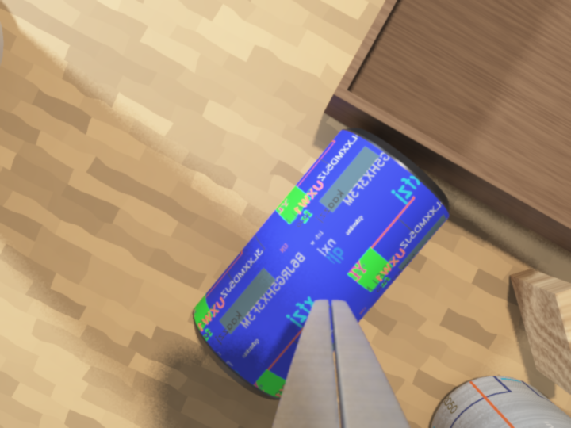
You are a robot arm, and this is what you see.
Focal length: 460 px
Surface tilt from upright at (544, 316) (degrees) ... 0°
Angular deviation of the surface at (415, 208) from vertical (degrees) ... 69°
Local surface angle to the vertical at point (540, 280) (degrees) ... 0°
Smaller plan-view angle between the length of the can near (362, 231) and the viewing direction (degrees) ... 38°
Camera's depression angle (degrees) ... 86°
